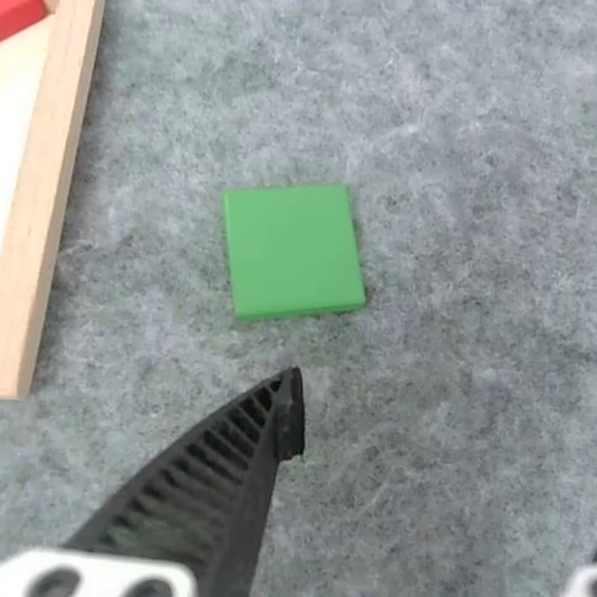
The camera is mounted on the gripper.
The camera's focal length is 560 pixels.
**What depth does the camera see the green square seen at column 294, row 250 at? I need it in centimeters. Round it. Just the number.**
16

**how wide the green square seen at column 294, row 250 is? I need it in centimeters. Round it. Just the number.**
4

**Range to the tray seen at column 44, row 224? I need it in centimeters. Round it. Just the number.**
14

